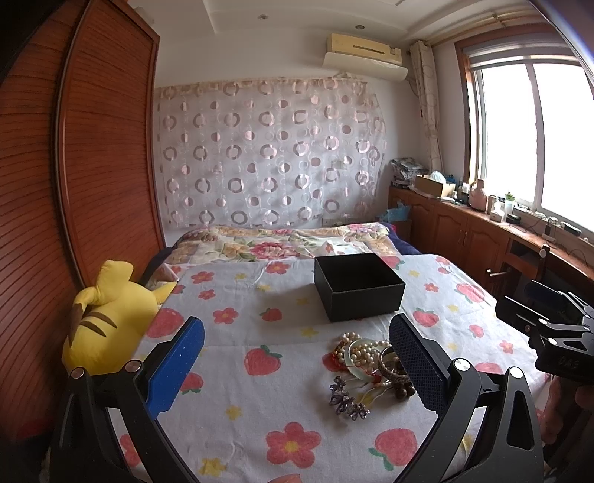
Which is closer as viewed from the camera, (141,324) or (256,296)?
(256,296)

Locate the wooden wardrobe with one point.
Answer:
[74, 186]

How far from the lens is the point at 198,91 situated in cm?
161.6

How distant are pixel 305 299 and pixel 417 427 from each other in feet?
0.933

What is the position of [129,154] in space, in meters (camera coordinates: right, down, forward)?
(-0.807, -0.475, 0.807)

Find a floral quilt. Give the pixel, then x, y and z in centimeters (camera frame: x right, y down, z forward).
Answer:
(282, 242), at (-8.4, -6.6, 139.1)

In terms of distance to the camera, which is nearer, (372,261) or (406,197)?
(372,261)

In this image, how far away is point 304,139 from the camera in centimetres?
196.9

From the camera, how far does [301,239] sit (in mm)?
1406

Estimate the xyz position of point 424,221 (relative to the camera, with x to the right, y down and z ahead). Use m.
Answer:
(1.111, -0.268, 1.751)

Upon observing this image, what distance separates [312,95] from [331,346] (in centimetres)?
220.8

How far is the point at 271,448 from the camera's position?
163 mm

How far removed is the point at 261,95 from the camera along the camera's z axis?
1.741 m

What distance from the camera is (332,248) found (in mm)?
1196

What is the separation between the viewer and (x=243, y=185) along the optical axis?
6.772 ft

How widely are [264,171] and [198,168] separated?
0.643 metres

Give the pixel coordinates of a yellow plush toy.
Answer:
(108, 316)

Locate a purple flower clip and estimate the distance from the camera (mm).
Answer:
(347, 399), 206 mm

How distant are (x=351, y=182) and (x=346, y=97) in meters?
0.895

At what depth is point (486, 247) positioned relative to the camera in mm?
1100

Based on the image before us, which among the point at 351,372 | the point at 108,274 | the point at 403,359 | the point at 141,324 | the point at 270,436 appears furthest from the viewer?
the point at 141,324
